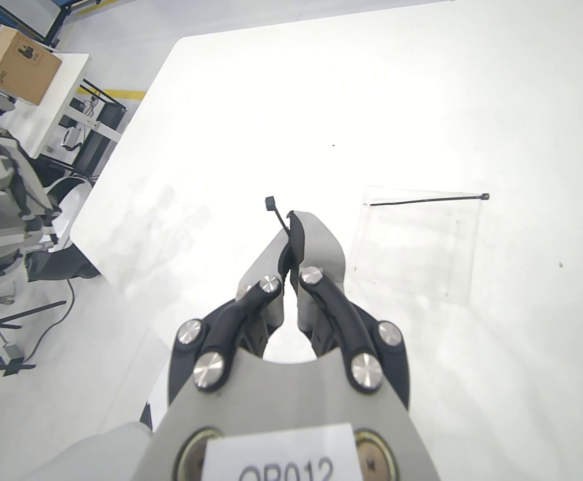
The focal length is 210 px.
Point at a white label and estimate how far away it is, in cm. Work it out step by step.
Pixel: (322, 453)
Endpoints: (206, 452), (356, 452)
Size in pixels = 356 - 206 = 150 px
True size ≈ 3.4 cm
Distance = focal length · true size / size in pixels = 210 · 3.4 / 150 = 4.8 cm
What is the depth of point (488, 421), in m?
0.164
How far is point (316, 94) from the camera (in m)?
0.316
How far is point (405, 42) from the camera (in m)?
0.279
